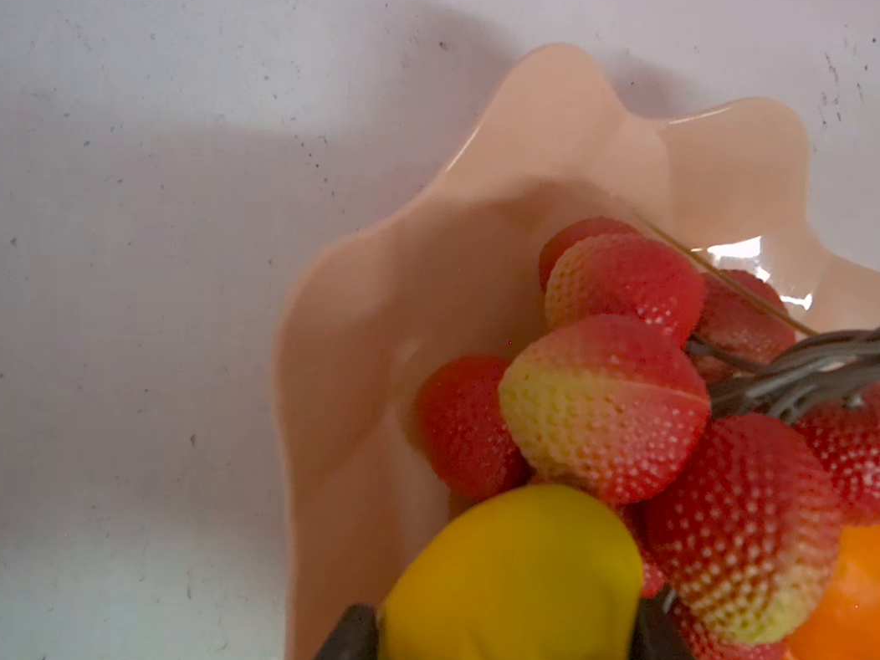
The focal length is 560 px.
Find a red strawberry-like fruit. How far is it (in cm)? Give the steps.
Location: (605, 396)
Edge pixels: (516, 358), (690, 452)
Apparent size = √((690 − 516)² + (452 − 358)²) = 198 px
True size ≈ 3.9 cm
Depth = focal length × true size / apparent size = 560 × 3.9 / 198 = 11.0 cm
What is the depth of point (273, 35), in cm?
19.3
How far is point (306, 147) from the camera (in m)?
0.192
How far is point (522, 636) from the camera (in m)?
0.082
